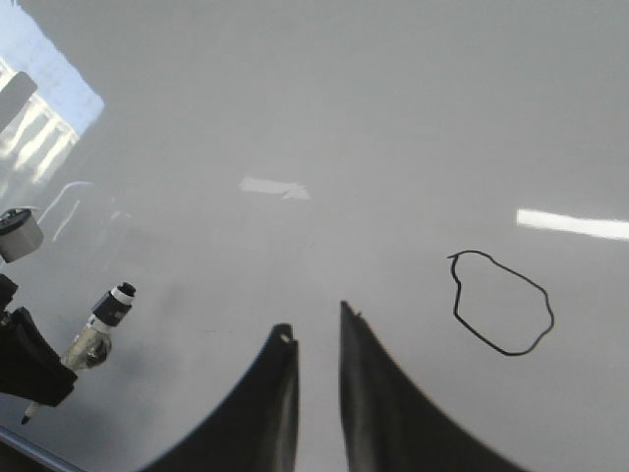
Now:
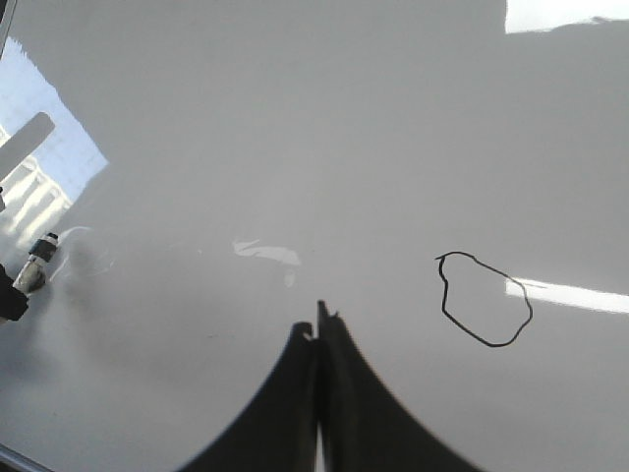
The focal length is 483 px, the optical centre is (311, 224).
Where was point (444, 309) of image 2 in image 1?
[456, 313]
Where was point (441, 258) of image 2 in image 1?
[454, 256]
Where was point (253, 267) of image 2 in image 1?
[251, 260]
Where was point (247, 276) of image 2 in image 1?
[245, 269]
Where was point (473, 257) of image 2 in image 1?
[490, 257]
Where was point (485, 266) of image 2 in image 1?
[502, 268]
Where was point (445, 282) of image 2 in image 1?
[458, 284]
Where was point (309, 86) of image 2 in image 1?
[306, 54]
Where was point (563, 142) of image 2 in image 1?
[598, 127]
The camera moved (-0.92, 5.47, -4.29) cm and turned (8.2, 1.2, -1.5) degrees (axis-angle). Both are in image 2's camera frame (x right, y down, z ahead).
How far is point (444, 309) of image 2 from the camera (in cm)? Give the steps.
In image 1: (456, 313)
Lens distortion: small
Without the rotation = (456, 313) rotated by (-8.2, -1.2, 1.5) degrees = (447, 390)
Disparity in y = 390 − 309 = 81 px
Pixels from centre = 390 − 224 = 166 px
Depth = (focal length × move down − pixels from centre × move ahead) ÷ disparity = (483 × 5.47 − 166 × (-4.29)) ÷ 81 = (2642.01 − (-712.14)) ÷ 81 = 3354.15 ÷ 81 = 41.4 cm
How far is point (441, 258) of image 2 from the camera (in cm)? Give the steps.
In image 1: (454, 256)
Lens distortion: small
Without the rotation = (454, 256) rotated by (-8.2, -1.2, 1.5) degrees = (444, 330)
Disparity in y = 330 − 258 = 72 px
Pixels from centre = 330 − 224 = 106 px
Depth = (focal length × move down − pixels from centre × move ahead) ÷ disparity = (483 × 5.47 − 106 × (-4.29)) ÷ 72 = (2642.01 − (-454.74)) ÷ 72 = 3096.75 ÷ 72 = 43.0 cm
